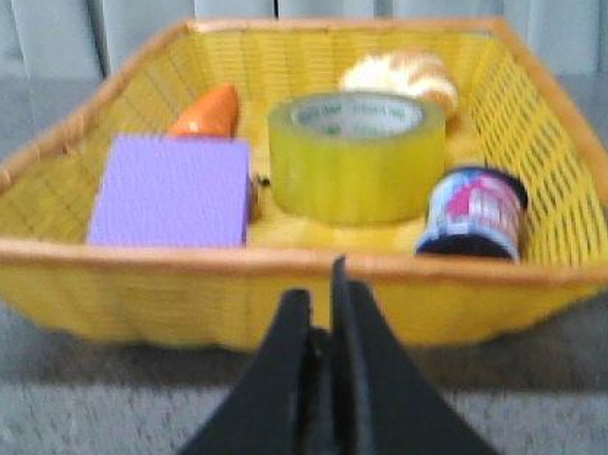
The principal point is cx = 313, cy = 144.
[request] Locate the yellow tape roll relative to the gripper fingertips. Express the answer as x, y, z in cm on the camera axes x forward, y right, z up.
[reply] (28.6, 2.0, 2.4)
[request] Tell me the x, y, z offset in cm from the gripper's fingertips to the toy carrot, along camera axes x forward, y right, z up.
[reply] (38.8, -7.4, 5.1)
